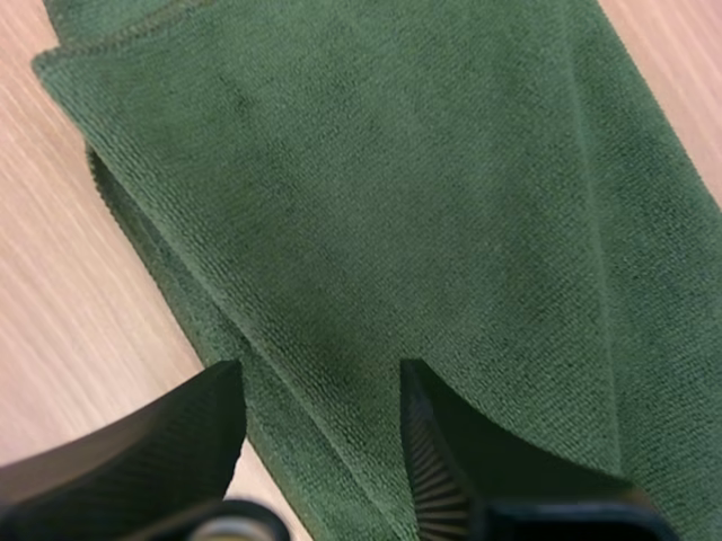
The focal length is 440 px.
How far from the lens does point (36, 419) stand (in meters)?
0.147

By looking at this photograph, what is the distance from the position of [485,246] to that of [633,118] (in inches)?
2.94

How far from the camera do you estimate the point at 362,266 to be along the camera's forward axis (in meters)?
0.153

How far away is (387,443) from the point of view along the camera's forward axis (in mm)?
147

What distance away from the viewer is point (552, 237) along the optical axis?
158 mm

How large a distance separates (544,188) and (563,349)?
0.058m

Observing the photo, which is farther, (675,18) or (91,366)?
(675,18)

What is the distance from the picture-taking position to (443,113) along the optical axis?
0.162 metres

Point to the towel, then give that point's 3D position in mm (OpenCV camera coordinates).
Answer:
(429, 192), at (22, -27, 159)

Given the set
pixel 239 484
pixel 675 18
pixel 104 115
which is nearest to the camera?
pixel 104 115

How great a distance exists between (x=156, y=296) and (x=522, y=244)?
0.133m

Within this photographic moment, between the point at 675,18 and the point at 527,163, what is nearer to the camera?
the point at 527,163

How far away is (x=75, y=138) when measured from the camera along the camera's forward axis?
156mm

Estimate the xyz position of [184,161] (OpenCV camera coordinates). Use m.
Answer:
(-0.059, -0.034, 0.140)

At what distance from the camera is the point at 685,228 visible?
162mm

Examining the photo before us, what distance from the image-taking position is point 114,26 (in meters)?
0.157

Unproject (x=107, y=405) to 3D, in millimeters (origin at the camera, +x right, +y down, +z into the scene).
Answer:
(-90, 48, 150)

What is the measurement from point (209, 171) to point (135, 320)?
0.195ft
